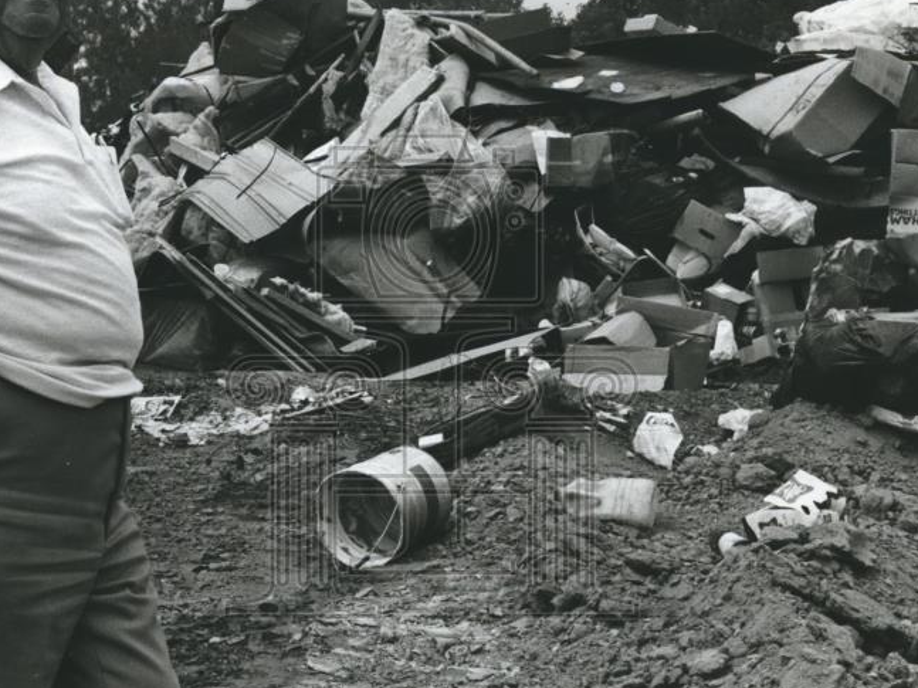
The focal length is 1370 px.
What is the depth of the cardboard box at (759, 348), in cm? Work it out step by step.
Edge pixels: (739, 354), (779, 344)
Physical span ~ 18.6 cm
Span in pixels = sqrt((779 - 739)**2 + (354 - 344)**2) = 41 px
Depth = focal length * physical span / span in pixels = 1370 * 18.6 / 41 = 621.5 cm
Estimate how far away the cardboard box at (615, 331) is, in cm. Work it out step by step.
Edge pixels: (582, 339), (656, 339)
Physical span ~ 33.0 cm
Span in pixels = 656 - 582 = 74 px
Depth = focal length * physical span / span in pixels = 1370 * 33.0 / 74 = 610.9 cm
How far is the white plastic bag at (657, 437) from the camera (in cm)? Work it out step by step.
Edge pixels: (668, 412), (649, 463)
Physical span ~ 20.2 cm
Span in pixels = sqrt((668 - 649)**2 + (463 - 412)**2) = 54 px
Depth = focal length * physical span / span in pixels = 1370 * 20.2 / 54 = 512.5 cm
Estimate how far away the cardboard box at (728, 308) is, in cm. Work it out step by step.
Edge pixels: (703, 290), (756, 318)
Physical span ~ 28.9 cm
Span in pixels = sqrt((756 - 703)**2 + (318 - 290)**2) = 60 px
Depth = focal length * physical span / span in pixels = 1370 * 28.9 / 60 = 659.9 cm
